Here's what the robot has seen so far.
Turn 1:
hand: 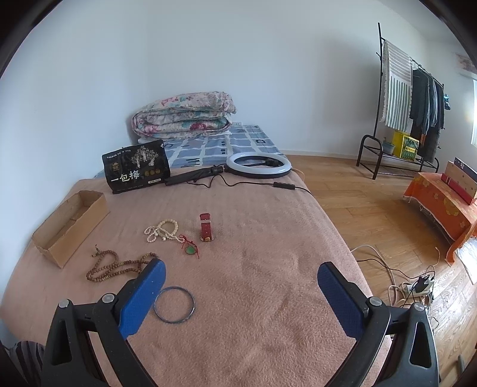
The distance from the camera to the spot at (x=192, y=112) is 110 centimeters.
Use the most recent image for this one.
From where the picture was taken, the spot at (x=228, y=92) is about 143 centimeters away.
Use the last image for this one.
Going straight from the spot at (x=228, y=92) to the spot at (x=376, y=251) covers 165 centimeters.
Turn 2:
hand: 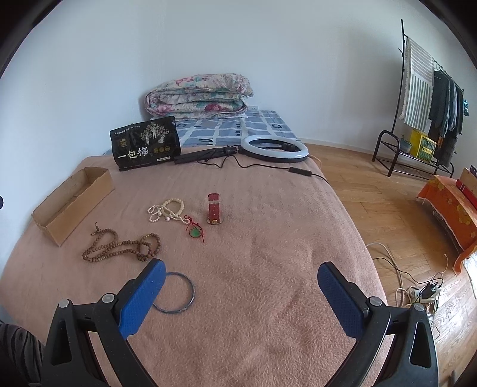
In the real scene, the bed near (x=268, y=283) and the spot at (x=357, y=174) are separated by 141 centimeters, point to point.
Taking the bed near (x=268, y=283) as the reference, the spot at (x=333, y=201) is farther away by 17 centimeters.
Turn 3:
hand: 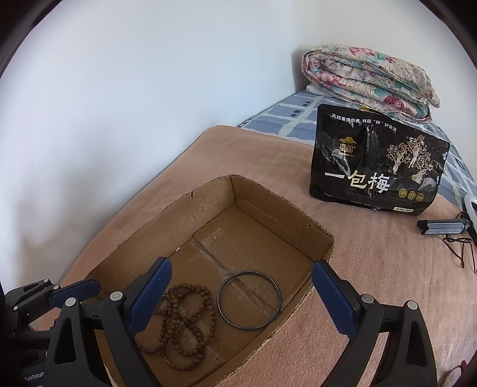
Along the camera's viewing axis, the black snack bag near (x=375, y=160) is 20 centimeters out.
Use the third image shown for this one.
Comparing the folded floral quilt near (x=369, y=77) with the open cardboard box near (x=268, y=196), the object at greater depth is the folded floral quilt.
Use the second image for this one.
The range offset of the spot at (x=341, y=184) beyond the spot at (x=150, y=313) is 92 centimeters.
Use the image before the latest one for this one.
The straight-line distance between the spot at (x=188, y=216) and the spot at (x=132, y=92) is 112 centimeters.
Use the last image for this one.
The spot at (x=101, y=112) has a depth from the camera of 22 centimeters.
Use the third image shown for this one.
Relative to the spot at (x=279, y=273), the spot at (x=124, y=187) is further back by 12 centimeters.
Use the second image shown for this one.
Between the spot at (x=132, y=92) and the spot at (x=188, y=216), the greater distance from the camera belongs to the spot at (x=132, y=92).
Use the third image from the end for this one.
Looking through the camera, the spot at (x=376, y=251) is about 73 centimeters away.
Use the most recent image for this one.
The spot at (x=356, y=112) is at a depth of 17 centimeters.
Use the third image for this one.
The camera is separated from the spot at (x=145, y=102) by 29 centimeters.
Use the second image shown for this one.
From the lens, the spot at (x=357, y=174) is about 126 centimeters away.
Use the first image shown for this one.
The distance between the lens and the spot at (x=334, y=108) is 153 centimeters.
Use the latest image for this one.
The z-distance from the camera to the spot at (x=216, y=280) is 20 centimeters.
